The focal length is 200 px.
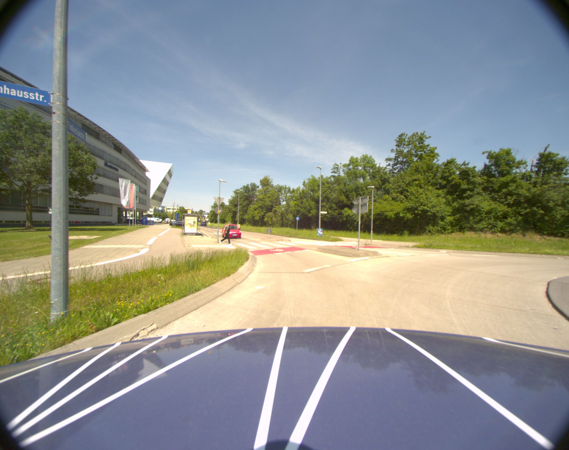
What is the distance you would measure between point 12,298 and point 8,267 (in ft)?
16.8

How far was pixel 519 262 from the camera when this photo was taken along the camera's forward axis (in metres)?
9.84

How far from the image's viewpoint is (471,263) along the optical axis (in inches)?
369

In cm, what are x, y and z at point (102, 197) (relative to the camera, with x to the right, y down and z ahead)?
(-3511, -560, 3832)

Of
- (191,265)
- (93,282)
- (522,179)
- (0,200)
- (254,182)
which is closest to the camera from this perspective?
(93,282)

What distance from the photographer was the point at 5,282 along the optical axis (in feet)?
17.3

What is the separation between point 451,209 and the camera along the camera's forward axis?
2322cm

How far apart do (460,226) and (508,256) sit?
1274cm

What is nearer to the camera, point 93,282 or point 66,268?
point 93,282

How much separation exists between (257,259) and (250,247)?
5.19 m

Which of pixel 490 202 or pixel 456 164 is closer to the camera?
pixel 490 202

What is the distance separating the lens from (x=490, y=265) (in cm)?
879

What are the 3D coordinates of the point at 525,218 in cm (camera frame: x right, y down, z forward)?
(2437, -84, 2030)

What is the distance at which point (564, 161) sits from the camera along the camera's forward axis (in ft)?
63.8

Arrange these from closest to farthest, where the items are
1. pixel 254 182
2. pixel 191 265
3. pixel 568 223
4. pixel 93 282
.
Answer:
pixel 93 282
pixel 191 265
pixel 568 223
pixel 254 182

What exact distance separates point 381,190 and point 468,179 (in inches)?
419

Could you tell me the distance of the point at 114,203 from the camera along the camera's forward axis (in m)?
42.1

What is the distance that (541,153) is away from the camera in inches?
792

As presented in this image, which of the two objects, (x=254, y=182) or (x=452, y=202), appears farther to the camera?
(x=254, y=182)

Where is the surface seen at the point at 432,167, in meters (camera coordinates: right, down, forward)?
(19.58, -7.91, 26.65)

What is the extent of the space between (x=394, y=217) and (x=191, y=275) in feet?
82.7

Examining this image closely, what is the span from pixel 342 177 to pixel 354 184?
18.7 feet

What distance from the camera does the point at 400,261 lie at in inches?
362
